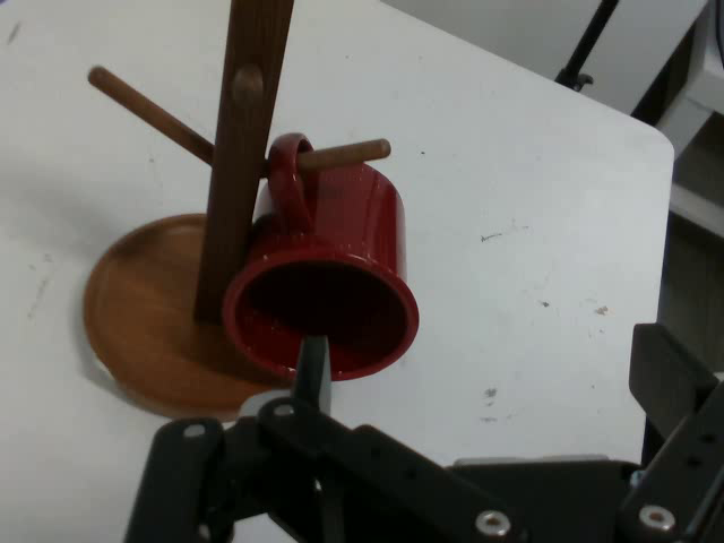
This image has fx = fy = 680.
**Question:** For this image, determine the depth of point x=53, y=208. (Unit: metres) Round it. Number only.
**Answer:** 0.46

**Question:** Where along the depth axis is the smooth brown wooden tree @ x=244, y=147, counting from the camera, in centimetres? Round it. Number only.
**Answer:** 31

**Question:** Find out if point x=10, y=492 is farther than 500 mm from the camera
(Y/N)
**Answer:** N.

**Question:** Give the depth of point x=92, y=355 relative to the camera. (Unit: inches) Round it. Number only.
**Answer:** 16

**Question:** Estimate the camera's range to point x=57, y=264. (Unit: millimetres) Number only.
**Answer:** 433

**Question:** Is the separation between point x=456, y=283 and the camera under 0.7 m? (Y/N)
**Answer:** Y.

